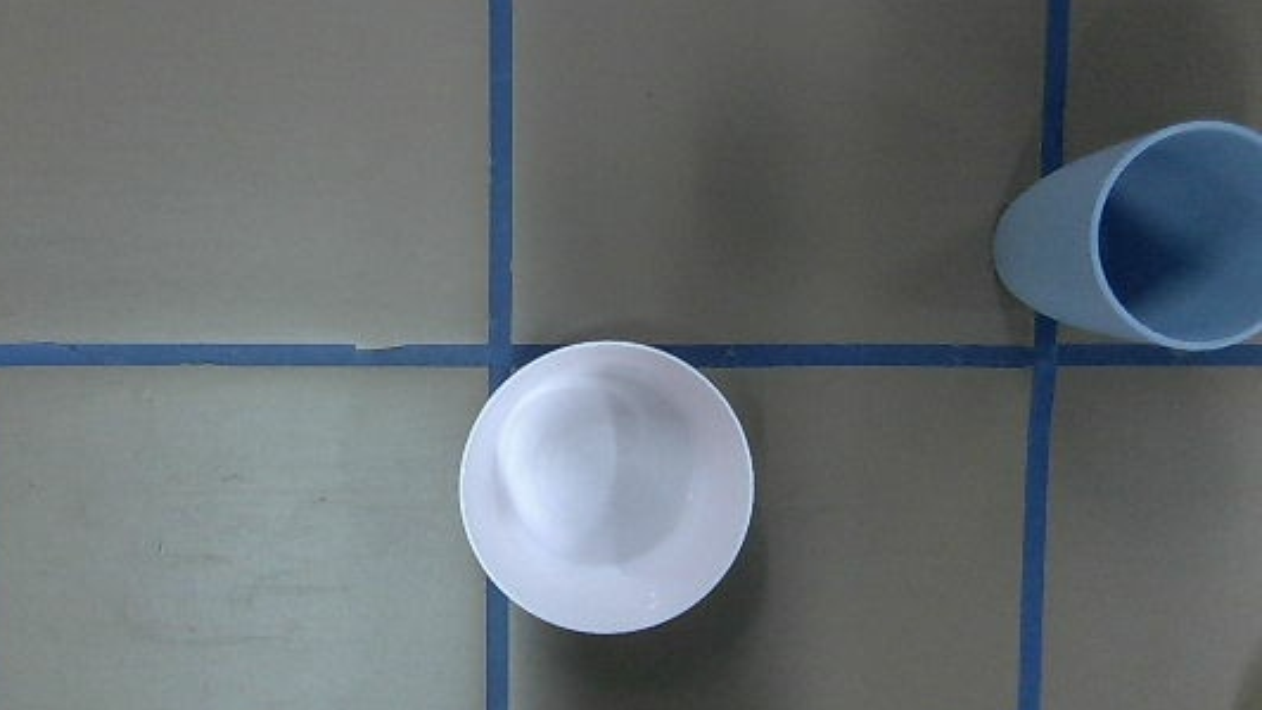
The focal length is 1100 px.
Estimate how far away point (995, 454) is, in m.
0.490
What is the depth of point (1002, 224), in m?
0.471
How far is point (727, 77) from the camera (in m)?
0.480
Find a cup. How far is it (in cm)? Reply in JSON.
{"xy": [1132, 243], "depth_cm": 46.5}
